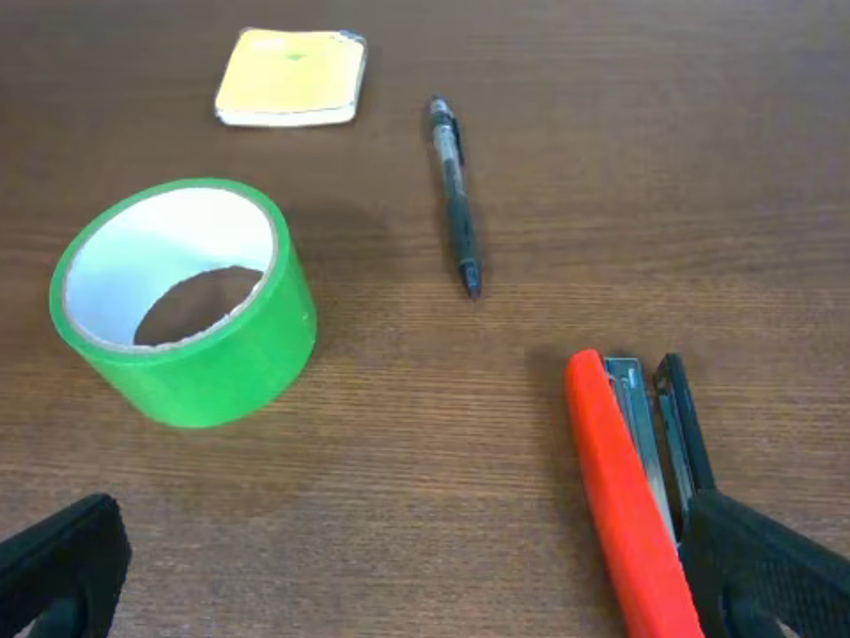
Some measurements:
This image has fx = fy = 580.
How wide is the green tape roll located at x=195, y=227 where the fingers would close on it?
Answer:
10 cm
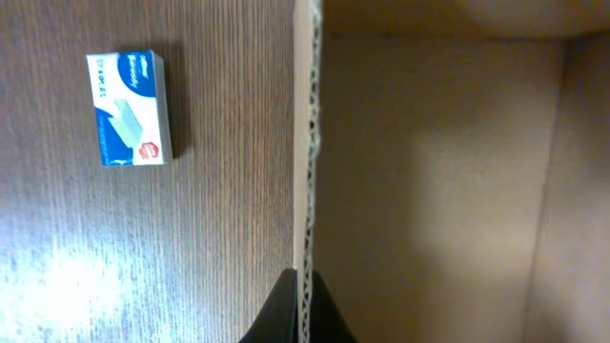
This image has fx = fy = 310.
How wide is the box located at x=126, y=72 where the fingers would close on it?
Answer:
3 cm
